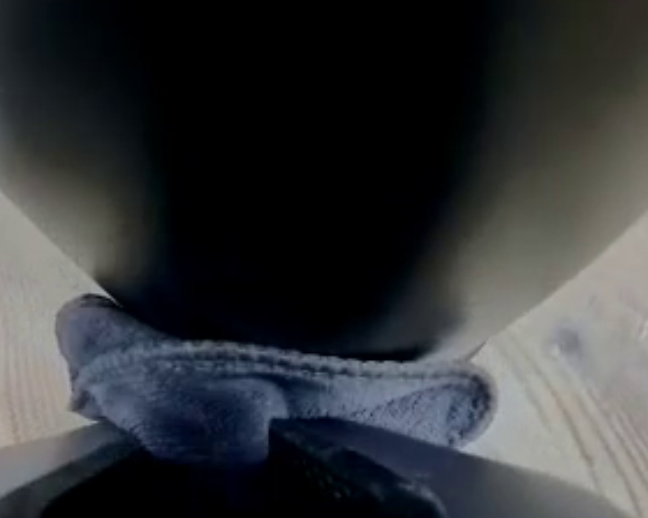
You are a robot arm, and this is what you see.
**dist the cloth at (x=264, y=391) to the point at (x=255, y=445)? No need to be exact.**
14 mm

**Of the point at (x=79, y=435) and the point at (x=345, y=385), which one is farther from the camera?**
the point at (x=345, y=385)

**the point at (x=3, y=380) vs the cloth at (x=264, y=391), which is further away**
the point at (x=3, y=380)

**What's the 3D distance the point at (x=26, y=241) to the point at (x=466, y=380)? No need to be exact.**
250 mm

